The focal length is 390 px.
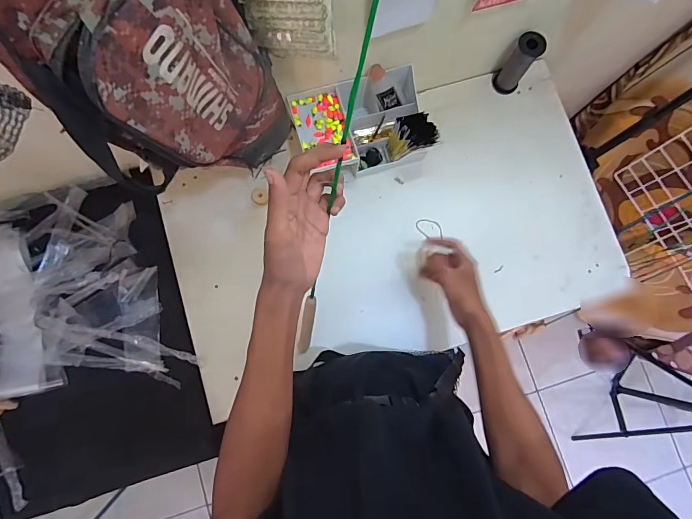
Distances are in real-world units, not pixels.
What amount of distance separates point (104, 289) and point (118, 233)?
0.102 meters

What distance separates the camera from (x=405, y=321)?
72.8 cm

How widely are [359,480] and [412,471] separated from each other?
0.140 ft

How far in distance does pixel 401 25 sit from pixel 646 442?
5.066 feet

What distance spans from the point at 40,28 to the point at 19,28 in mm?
12

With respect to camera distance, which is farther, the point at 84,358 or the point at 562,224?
the point at 562,224

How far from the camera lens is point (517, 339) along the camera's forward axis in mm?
1383

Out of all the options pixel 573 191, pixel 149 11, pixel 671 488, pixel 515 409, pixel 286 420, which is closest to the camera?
pixel 149 11

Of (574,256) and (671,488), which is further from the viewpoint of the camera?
(671,488)

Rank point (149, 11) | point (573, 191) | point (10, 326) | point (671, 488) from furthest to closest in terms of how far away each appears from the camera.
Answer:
point (671, 488), point (573, 191), point (10, 326), point (149, 11)

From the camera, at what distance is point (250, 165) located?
621 millimetres

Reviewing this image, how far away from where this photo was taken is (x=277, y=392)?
396 millimetres

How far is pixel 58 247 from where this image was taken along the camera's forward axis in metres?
0.686

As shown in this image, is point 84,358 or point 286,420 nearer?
point 286,420

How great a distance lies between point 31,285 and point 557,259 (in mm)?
947

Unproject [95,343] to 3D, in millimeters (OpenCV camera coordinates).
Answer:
(-424, 142, 666)

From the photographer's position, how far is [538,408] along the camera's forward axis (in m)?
1.364

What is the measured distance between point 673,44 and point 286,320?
105.7 centimetres

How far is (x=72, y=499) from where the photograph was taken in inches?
26.34

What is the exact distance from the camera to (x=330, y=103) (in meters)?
0.686

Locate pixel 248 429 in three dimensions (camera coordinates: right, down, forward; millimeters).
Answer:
(-94, 165, 380)

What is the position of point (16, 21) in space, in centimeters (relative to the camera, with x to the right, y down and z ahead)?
(-21.6, -15.7, 25.8)

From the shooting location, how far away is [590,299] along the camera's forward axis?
750 mm
